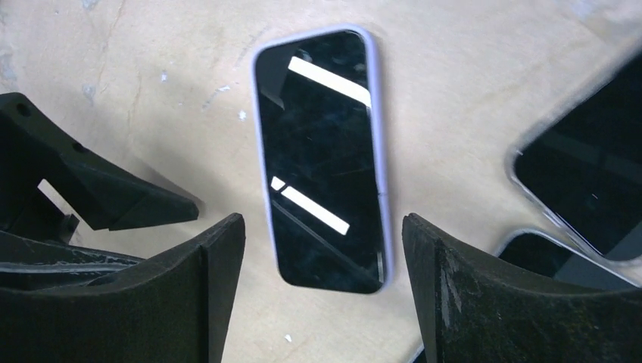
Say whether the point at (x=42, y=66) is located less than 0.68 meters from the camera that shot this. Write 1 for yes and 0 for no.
1
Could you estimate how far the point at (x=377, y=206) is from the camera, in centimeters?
It's about 17.9 centimeters away.
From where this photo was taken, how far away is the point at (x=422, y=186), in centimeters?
18.2 centimeters, roughly.
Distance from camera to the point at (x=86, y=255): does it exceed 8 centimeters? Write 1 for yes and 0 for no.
1
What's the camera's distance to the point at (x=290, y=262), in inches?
It's about 8.2 inches away.
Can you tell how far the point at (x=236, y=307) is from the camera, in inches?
About 10.1 inches from the camera.
